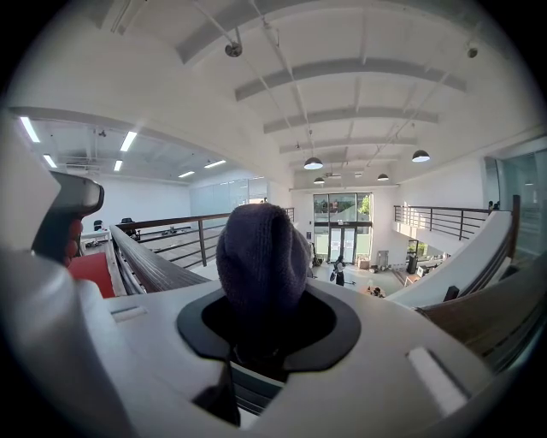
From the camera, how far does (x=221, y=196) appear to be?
19.570 feet

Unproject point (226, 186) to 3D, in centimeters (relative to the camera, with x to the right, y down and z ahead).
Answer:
(-220.1, -138.0, 586.3)

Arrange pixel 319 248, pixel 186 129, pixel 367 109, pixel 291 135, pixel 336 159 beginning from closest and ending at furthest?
1. pixel 186 129
2. pixel 367 109
3. pixel 291 135
4. pixel 336 159
5. pixel 319 248

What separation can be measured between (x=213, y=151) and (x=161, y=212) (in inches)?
229.94

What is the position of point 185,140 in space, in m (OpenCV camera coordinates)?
(-1.290, -1.109, 1.561)

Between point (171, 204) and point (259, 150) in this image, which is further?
point (171, 204)

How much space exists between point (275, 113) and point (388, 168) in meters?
5.998

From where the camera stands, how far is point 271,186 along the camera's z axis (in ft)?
16.436

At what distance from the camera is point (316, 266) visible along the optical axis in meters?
6.941

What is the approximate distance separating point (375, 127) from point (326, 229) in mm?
5570

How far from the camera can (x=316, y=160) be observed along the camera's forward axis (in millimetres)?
3036

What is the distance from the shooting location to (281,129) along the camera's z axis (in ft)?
11.407

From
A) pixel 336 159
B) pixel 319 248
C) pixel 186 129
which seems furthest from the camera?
pixel 319 248

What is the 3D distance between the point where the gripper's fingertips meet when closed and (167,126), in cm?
221.4

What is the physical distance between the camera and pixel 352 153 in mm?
4714

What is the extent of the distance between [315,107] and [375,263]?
789.7cm

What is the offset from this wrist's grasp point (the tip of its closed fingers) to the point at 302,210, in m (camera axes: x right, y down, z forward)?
(1.786, -0.307, 7.341)

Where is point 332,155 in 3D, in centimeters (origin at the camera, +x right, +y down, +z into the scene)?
(267.0, -265.4, 513.7)

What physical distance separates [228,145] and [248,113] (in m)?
1.338

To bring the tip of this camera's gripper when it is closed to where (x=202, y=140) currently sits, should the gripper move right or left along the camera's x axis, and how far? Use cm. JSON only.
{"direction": "left", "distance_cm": 115.8}

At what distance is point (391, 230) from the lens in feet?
18.048

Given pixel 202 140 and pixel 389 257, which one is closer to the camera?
pixel 202 140

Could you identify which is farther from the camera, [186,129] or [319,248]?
[319,248]

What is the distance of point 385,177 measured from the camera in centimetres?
431.5

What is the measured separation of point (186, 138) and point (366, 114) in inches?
163.94

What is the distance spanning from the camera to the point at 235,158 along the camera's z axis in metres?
2.703

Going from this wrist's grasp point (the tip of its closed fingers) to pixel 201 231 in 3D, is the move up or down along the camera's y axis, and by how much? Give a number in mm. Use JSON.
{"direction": "down", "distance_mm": 215}
